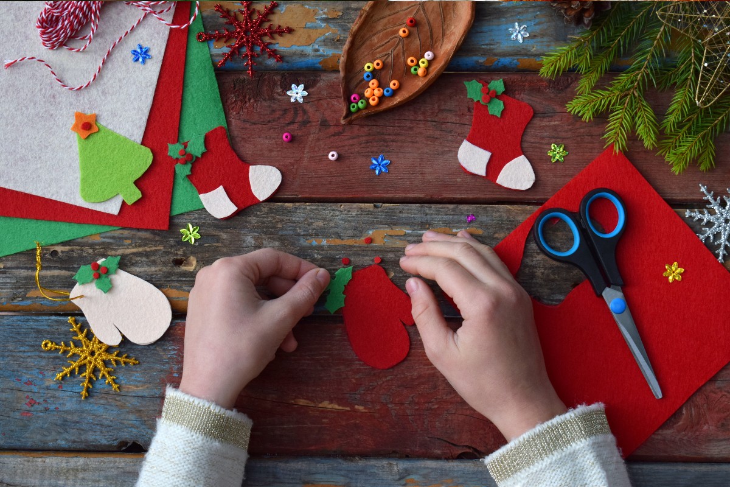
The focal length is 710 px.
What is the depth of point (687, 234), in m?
0.544
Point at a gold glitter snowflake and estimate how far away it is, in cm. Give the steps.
Pixel: (88, 358)
Edges: (45, 340), (116, 376)
Size in pixels = √((116 − 45)² + (376 − 340)²) = 80 px
True size ≈ 6.0 cm
Depth = focal length × true size / size in pixels = 710 × 6.0 / 80 = 53.2 cm
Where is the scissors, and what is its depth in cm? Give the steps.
Pixel: (599, 266)
Edges: (561, 208), (660, 398)
Size in pixels = √((660 − 561)² + (398 − 208)²) = 214 px
True size ≈ 16.0 cm
Depth = focal length × true size / size in pixels = 710 × 16.0 / 214 = 53.1 cm
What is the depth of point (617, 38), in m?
0.540
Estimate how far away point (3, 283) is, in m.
0.555
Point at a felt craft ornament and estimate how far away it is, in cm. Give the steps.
Pixel: (223, 175)
Edges: (169, 143), (267, 198)
Size in pixels = √((267 − 169)² + (198 − 143)²) = 112 px
True size ≈ 8.7 cm
Depth = focal length × true size / size in pixels = 710 × 8.7 / 112 = 55.2 cm
